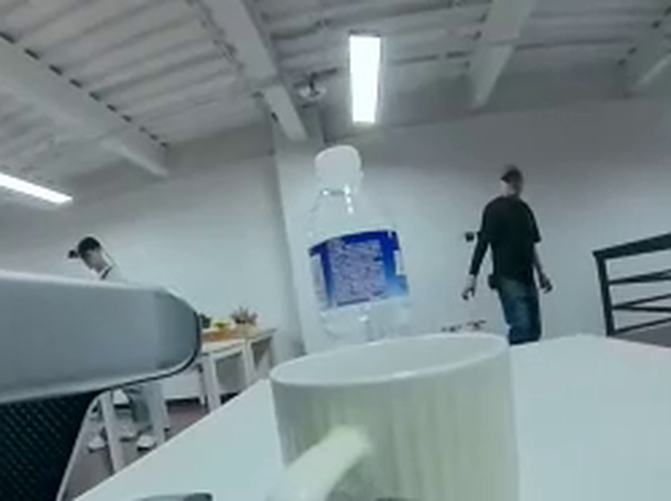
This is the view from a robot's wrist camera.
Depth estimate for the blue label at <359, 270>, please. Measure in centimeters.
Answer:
25.3 centimeters
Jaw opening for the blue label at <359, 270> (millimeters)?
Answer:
57 millimeters
